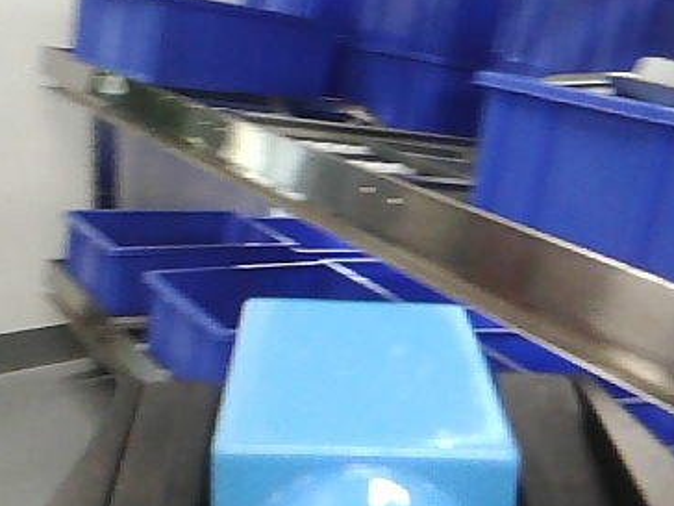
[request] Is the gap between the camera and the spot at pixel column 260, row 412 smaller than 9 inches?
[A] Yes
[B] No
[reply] A
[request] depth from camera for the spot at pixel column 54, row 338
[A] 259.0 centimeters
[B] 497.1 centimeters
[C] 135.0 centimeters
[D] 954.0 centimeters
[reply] A
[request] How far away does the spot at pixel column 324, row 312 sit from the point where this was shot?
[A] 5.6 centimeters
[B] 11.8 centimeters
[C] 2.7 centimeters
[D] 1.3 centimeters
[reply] B
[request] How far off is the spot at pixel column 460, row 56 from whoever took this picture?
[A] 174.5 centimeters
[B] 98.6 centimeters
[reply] A
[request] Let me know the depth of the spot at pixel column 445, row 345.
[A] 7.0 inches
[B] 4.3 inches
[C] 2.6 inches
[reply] B
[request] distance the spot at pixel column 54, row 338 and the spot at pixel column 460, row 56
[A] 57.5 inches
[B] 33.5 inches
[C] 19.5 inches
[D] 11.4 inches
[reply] A
